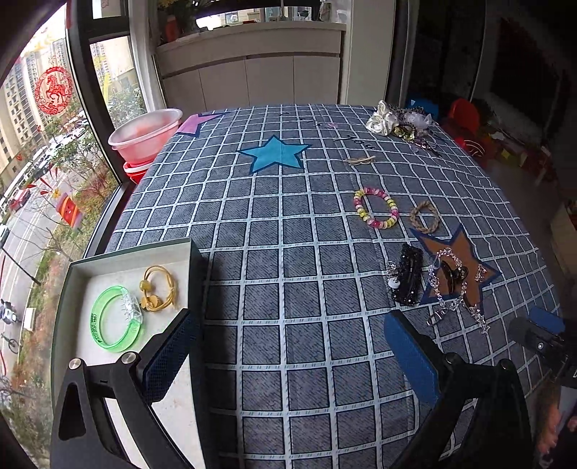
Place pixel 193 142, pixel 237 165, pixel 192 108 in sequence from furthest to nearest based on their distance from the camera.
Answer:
pixel 192 108
pixel 193 142
pixel 237 165

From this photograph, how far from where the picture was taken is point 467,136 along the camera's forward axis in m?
1.070

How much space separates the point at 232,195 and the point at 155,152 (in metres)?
0.815

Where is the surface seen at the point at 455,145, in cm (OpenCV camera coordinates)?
(44.1, -27.4, 43.2)

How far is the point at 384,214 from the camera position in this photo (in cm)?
27.3

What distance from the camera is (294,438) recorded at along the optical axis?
0.132 m

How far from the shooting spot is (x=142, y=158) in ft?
2.594

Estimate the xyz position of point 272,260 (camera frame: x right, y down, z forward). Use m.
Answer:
(-0.020, 0.014, 0.234)

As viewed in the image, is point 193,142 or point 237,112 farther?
point 237,112

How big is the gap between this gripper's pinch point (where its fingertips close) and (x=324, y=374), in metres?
0.086

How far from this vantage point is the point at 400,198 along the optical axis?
11.48 inches

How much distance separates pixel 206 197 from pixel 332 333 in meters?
0.244

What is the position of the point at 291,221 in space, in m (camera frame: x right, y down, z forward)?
(0.000, -0.031, 0.266)

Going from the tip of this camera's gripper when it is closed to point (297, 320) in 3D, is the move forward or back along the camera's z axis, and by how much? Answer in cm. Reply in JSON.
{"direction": "forward", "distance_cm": 6.6}

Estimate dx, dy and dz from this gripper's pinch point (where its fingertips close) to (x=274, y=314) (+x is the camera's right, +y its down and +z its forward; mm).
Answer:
(-16, 27, 70)

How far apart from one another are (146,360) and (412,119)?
1.996 feet

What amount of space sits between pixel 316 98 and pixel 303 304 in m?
1.412

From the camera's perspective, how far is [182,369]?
6.36 inches

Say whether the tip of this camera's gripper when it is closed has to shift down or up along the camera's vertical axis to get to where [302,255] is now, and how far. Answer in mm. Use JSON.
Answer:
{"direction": "up", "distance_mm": 26}

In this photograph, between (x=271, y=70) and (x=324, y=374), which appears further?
(x=271, y=70)

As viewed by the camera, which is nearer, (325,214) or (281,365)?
(281,365)

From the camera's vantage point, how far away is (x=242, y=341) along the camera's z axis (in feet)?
0.605

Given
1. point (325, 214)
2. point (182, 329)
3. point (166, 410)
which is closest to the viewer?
point (182, 329)

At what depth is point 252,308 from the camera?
0.203 metres

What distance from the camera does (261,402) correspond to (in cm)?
15.2

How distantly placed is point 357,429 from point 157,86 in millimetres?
1583

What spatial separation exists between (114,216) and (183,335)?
1.142 meters
